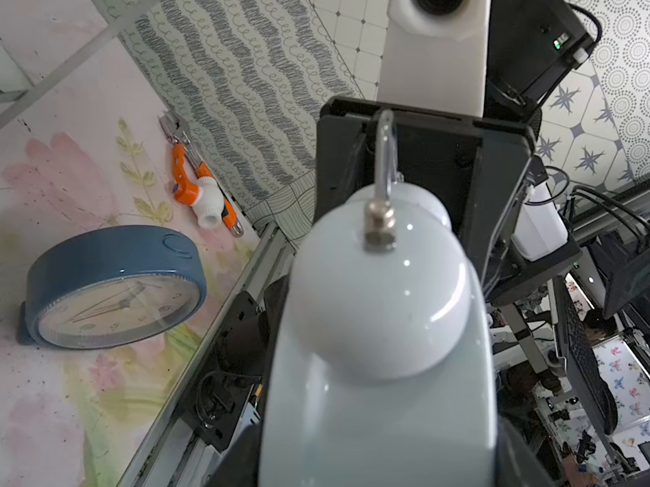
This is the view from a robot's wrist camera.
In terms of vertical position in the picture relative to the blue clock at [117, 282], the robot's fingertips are further down.
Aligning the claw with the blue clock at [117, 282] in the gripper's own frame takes 18.5cm left and 9.9cm down.
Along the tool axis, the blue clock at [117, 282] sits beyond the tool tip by 19.1cm.
